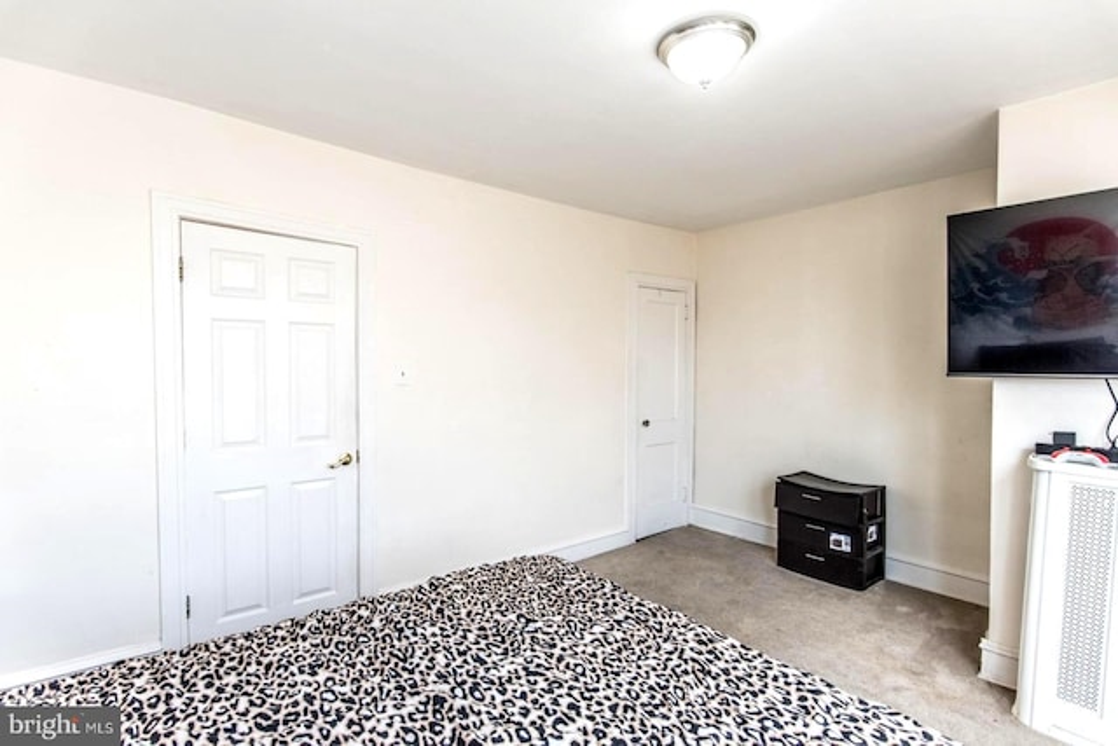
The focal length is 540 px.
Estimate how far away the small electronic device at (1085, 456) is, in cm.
205.9
